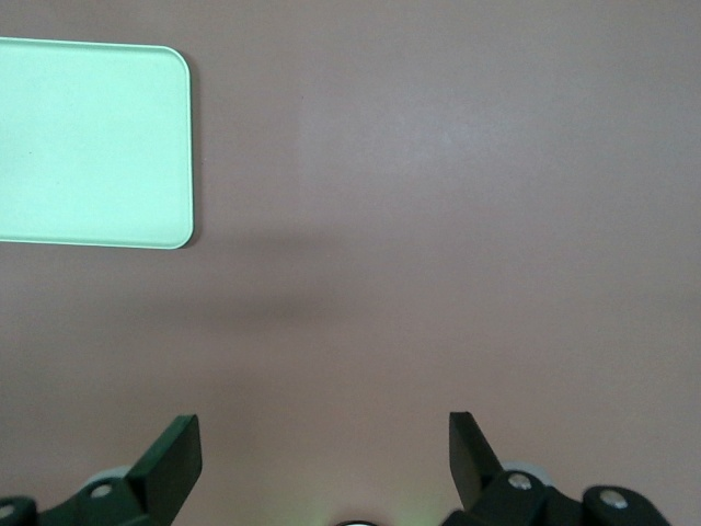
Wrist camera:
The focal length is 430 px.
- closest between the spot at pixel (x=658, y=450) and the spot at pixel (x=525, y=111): spot at pixel (x=525, y=111)
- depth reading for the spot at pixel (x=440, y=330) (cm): 62.5
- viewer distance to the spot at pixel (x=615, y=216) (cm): 58.7
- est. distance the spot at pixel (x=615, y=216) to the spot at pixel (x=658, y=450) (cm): 38.6
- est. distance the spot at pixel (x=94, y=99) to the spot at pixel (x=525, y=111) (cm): 57.5
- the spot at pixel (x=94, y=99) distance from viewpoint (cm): 56.2
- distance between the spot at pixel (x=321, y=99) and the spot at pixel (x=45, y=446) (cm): 69.2
